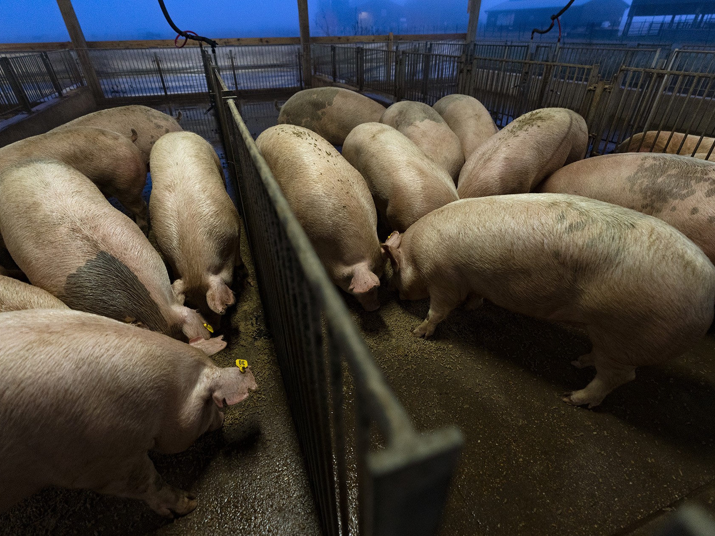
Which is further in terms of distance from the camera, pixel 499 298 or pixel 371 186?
pixel 371 186

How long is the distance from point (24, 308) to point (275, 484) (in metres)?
1.78

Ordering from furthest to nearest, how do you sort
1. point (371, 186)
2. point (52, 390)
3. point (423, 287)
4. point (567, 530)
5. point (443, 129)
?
point (443, 129) > point (371, 186) > point (423, 287) > point (567, 530) > point (52, 390)

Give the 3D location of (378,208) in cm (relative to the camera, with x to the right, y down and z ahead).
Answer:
(23, -67, 387)

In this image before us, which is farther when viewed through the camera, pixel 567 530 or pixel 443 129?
pixel 443 129

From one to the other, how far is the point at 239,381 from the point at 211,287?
3.16ft

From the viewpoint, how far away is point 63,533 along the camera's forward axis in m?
1.80

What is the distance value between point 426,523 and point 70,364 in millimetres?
1519

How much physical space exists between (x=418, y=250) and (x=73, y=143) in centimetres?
386

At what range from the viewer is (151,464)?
5.62ft

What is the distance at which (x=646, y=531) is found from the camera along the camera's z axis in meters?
1.83

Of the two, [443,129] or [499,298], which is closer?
[499,298]

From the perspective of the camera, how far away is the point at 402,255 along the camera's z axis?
2960 mm

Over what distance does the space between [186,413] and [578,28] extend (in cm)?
2061

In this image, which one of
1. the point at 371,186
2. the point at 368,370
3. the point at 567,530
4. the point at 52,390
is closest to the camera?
the point at 368,370

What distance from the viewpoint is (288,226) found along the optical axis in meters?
0.85

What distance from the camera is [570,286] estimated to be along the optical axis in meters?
2.16

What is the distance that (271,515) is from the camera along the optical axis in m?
1.89

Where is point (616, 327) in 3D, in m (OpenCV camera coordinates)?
(1.51, 0.35, 2.05)

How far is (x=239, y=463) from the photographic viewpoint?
6.91 ft

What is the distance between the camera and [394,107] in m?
5.18

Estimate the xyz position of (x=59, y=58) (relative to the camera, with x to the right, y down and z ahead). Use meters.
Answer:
(-6.75, -4.75, 7.59)

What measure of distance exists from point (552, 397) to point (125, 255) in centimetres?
316
